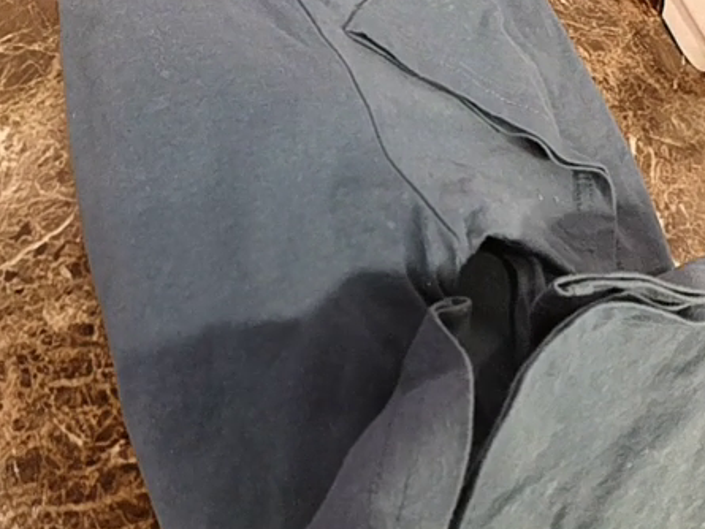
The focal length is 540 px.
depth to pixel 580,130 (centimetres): 23.9
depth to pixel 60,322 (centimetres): 14.5
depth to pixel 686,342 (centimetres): 17.4
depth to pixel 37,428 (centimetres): 13.4
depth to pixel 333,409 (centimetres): 15.7
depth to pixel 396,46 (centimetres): 20.7
